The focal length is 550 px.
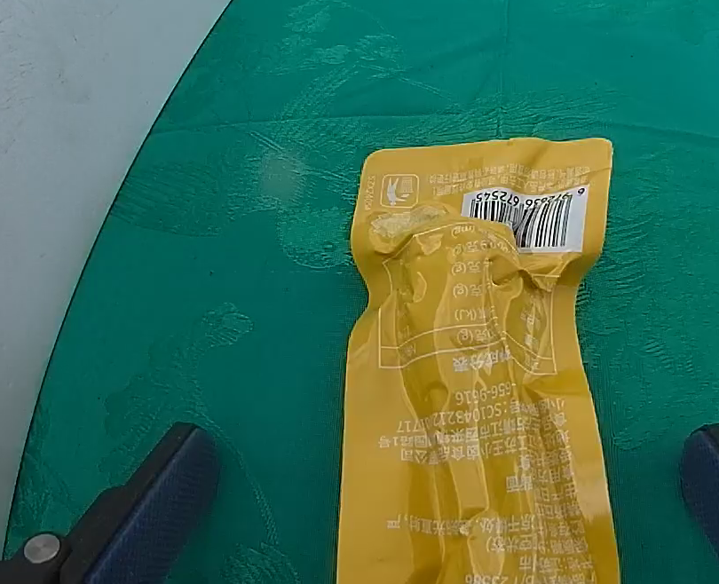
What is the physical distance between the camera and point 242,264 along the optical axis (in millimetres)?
148

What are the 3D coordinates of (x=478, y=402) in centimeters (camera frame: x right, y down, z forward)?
(2.1, 2.0, 9.4)

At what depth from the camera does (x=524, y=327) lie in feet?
0.341

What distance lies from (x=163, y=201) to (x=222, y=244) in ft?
0.103

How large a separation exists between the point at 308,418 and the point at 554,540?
6.1 centimetres

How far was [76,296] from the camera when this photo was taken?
0.150 metres

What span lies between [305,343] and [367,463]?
0.137 feet

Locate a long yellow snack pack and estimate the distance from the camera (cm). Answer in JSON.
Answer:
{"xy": [484, 445], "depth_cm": 9.0}

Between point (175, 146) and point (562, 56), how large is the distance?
149mm

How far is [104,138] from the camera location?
0.529 ft

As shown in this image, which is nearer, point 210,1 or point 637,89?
point 637,89

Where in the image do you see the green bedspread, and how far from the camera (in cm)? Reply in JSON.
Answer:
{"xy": [706, 90], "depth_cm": 17.0}

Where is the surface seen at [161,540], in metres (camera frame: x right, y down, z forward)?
(-0.038, 0.045, 0.089)

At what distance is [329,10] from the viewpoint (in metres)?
0.226

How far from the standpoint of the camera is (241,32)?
22.4cm

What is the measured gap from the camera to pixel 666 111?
164 millimetres

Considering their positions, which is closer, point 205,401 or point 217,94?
point 205,401

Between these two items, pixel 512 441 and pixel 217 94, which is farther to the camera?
pixel 217 94

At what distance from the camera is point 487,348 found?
10.0cm
